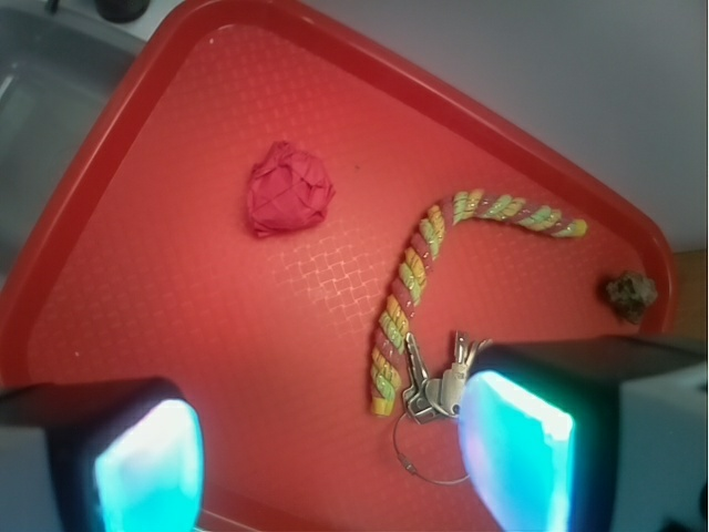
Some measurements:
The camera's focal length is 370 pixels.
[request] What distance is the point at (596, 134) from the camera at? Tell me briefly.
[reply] Estimated at 22.7cm.
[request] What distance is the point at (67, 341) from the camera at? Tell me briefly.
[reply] Estimated at 19.1cm.
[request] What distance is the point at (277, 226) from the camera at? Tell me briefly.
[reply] Estimated at 19.5cm.
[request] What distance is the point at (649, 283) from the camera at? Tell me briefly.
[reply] Estimated at 24.4cm.
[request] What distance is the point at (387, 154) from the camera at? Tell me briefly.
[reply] Estimated at 23.4cm.
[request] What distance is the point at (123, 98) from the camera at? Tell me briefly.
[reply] Estimated at 19.5cm.
